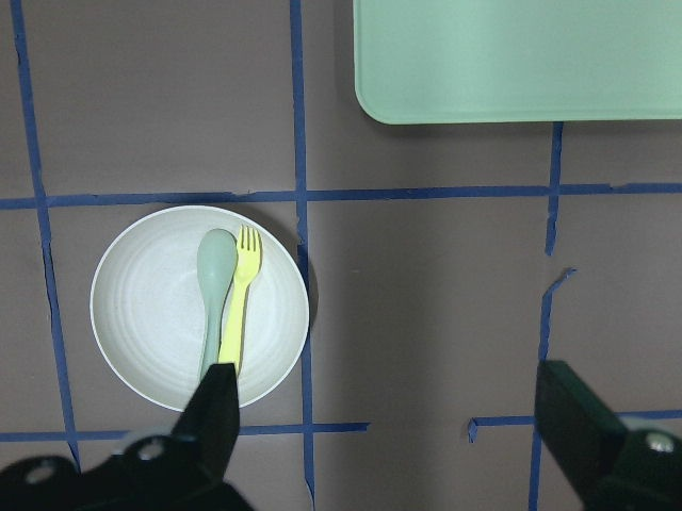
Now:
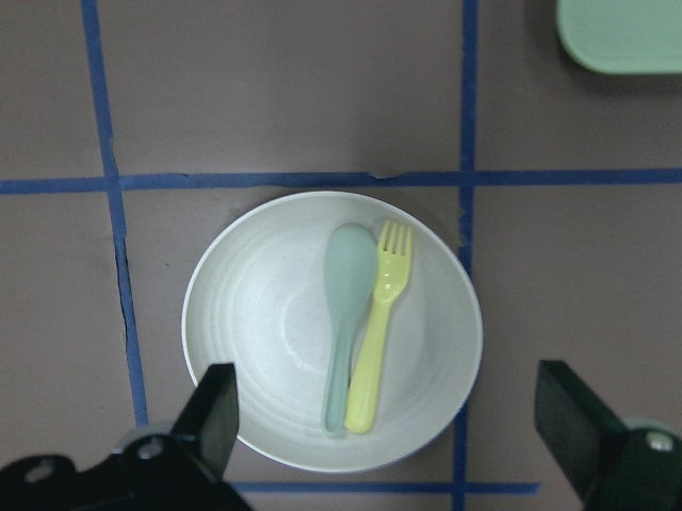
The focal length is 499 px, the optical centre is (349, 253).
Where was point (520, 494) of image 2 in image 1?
[356, 433]
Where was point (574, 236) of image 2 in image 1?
[377, 237]
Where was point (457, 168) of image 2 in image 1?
[294, 188]
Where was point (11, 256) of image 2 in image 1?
out of view
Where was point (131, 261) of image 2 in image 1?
[55, 259]
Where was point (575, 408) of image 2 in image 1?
on the gripper
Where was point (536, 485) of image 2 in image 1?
[366, 425]
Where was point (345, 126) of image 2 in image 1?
[210, 160]
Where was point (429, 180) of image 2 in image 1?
[272, 198]
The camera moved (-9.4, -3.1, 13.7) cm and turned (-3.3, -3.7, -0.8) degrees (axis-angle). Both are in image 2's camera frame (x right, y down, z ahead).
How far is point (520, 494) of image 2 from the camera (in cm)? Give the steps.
Same point in image 1: (356, 433)
Lens distortion: small
Without the rotation = (356, 433) rotated by (3.3, 3.7, 0.8) degrees = (386, 402)
Parallax in x = 386 - 520 = -134 px
Pixels from centre = 386 - 349 = 37 px
Depth = (focal length * move right - pixels from centre * move ahead) / parallax = (499 * (-9.4) - 37 * 13.7) / (-134) = (-4690.6 - 506.9) / (-134) = -5197.5 / (-134) = 38.8 cm
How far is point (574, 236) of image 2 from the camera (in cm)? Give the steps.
Same point in image 1: (377, 237)
Lens distortion: small
Without the rotation = (377, 237) rotated by (3.3, 3.7, 0.8) degrees = (410, 209)
Parallax in x = 410 - 574 = -164 px
Pixels from centre = 410 - 349 = 61 px
Depth = (focal length * move right - pixels from centre * move ahead) / parallax = (499 * (-9.4) - 61 * 13.7) / (-164) = (-4690.6 - 835.7) / (-164) = -5526.3 / (-164) = 33.7 cm
